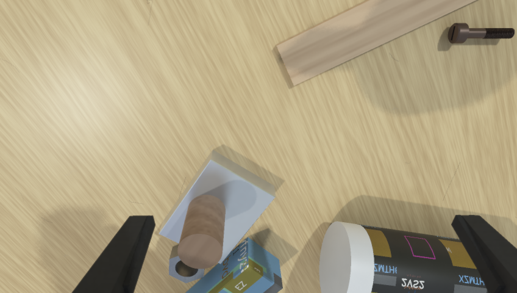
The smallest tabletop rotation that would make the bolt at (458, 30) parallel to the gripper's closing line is 1°.
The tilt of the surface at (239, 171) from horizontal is 89°.
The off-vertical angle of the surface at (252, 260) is 0°.
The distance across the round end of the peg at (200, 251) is 1.0 in.
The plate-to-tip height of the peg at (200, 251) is 1.6 in.
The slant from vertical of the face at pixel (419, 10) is 90°.
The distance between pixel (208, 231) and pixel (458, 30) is 7.1 in.
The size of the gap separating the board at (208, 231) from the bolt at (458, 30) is 5.5 in.
